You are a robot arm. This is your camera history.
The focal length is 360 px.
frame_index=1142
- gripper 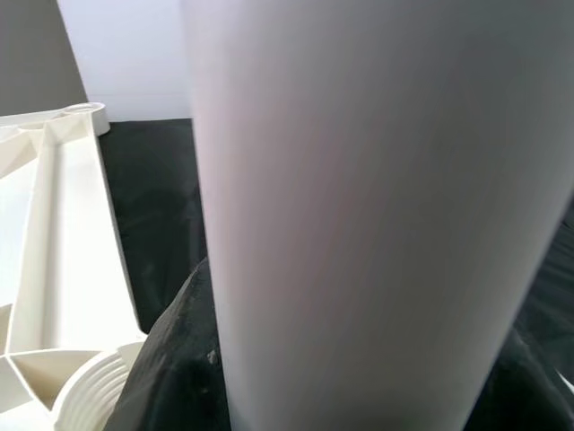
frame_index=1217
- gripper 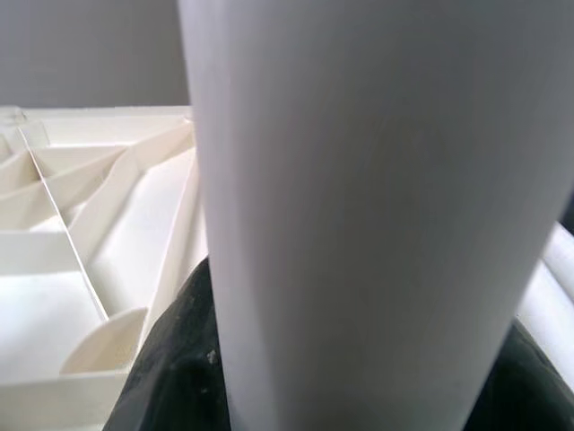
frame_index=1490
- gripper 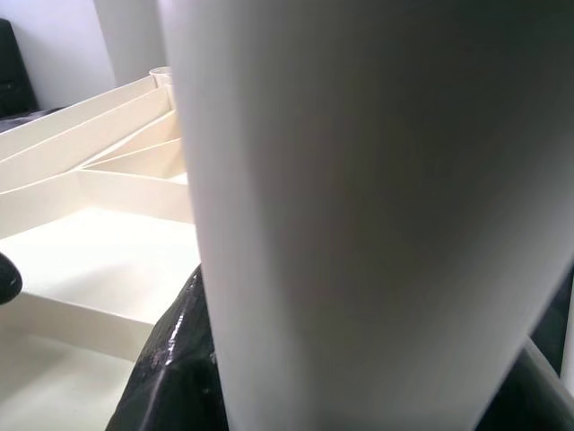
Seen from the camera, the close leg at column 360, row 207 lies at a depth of 1.7 in.
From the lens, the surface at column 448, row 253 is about 1.8 in away.
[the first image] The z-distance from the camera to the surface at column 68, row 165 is 14.4 in.
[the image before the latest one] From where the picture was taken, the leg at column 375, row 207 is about 1.8 in away.
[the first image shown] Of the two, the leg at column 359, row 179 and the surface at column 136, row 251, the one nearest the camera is the leg at column 359, row 179.
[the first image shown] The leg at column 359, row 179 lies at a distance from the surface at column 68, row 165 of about 15.7 in.
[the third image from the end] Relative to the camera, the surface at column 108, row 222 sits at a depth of 10.6 in.
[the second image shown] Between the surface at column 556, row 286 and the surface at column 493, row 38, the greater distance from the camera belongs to the surface at column 556, row 286.
